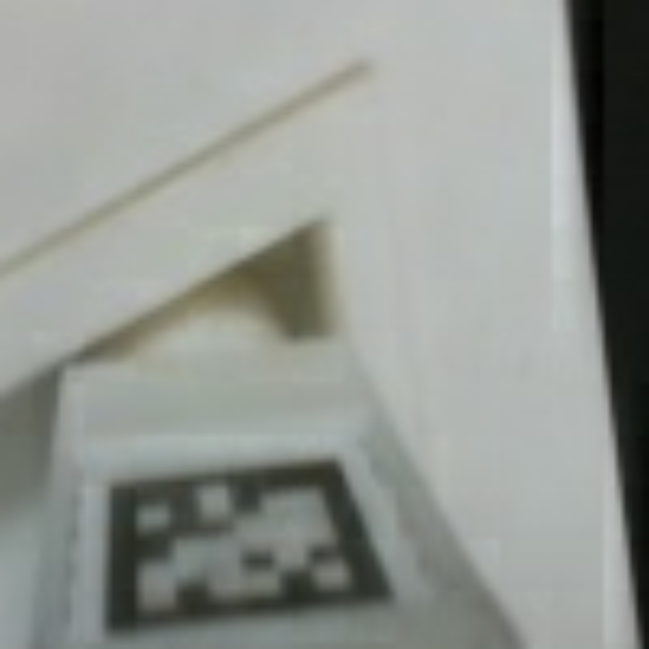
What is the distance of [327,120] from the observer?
109 millimetres

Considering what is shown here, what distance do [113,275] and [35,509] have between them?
0.04 m

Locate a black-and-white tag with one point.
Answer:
(256, 541)

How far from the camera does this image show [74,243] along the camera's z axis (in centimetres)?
10.5

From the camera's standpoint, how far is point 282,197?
0.11 meters

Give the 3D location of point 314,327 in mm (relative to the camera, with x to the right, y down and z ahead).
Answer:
(-1, 0, 115)

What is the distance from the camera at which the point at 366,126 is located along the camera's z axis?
0.359 feet

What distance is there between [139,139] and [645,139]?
75 mm

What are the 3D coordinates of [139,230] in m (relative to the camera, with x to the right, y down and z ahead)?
(-0.019, -0.006, 0.106)

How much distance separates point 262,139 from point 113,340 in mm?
20

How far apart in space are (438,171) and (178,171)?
2.8 centimetres

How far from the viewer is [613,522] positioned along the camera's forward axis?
120 millimetres

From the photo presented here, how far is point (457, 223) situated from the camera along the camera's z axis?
0.369ft

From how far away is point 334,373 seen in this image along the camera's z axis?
0.11m

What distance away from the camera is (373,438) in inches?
3.71
